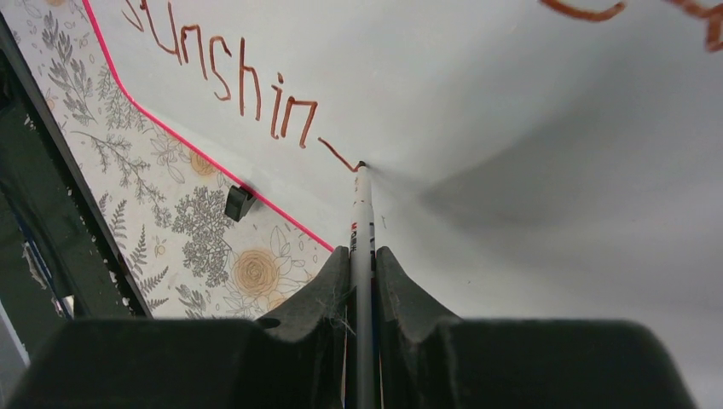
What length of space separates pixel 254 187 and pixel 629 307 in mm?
233

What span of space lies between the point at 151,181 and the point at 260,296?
0.461 feet

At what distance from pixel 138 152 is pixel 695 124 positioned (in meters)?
0.37

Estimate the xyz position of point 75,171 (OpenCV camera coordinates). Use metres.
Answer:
(-0.266, -0.034, 0.334)

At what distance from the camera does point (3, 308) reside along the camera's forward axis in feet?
1.14

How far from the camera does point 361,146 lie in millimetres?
178

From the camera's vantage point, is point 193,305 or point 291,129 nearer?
point 291,129

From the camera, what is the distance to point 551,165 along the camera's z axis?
130 mm

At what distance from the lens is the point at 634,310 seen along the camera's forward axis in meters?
0.15

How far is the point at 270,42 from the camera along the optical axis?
0.17m

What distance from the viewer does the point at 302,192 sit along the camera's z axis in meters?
0.24

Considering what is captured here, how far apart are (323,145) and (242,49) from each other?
0.200 feet

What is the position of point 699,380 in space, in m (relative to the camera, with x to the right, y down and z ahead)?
(0.141, 0.073, 0.155)

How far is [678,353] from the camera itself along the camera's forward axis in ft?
0.50

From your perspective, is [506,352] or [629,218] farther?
[629,218]

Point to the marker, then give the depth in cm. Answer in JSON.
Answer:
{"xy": [363, 213], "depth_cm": 15.3}

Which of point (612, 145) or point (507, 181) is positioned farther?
point (507, 181)

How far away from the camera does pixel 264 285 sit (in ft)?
1.00
